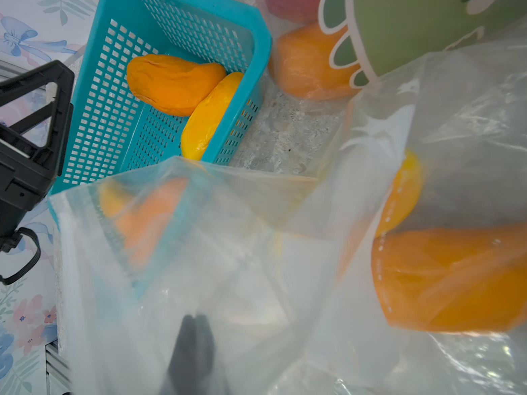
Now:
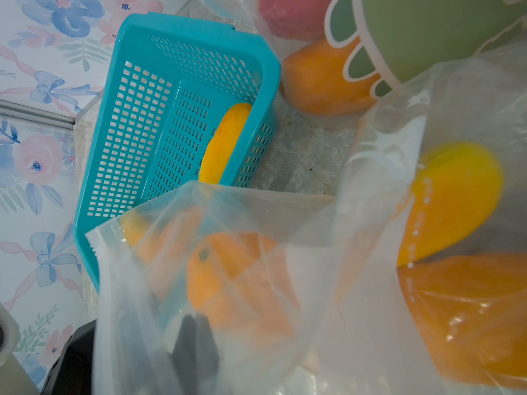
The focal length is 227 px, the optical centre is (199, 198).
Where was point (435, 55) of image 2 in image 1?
[407, 53]
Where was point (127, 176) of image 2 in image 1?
[107, 144]
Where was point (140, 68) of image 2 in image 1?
[126, 29]
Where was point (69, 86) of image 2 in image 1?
[43, 40]
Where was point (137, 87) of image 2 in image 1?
[122, 50]
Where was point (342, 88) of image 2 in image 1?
[326, 74]
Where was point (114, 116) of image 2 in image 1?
[96, 79]
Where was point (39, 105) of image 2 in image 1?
[6, 57]
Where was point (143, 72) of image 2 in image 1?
[129, 34]
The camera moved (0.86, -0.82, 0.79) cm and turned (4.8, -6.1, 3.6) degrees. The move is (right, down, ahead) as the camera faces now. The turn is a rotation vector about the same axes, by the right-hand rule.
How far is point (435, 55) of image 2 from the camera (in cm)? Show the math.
Same point in image 1: (407, 53)
Lens distortion: small, but non-square pixels can throw off triangulation
Depth by eye: about 15.1 cm
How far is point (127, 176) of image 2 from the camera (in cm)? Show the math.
Same point in image 1: (107, 144)
Lens distortion: small
Corrected for the turn = (107, 144) rotated by (-4.8, 6.1, -3.6) degrees = (133, 170)
Disparity in x = 133 - 127 = 6 px, too small to triangulate
Depth by eye: about 42.0 cm
